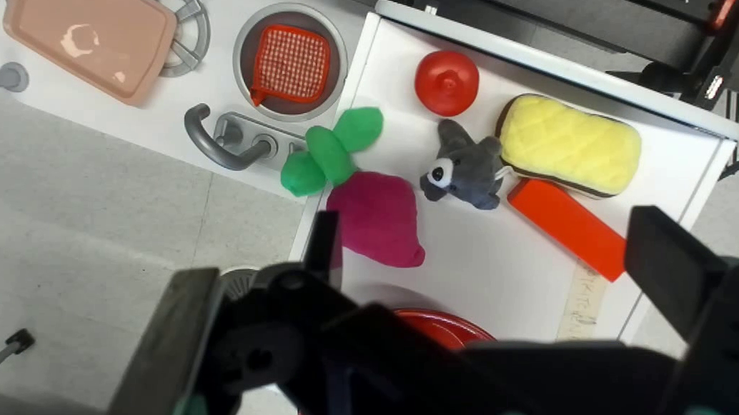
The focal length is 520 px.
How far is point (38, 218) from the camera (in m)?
1.340
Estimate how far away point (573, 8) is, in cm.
45.1
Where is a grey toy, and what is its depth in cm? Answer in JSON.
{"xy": [467, 168], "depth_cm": 31.4}
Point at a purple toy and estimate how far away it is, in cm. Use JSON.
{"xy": [372, 200], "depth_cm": 33.8}
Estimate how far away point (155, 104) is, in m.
0.767
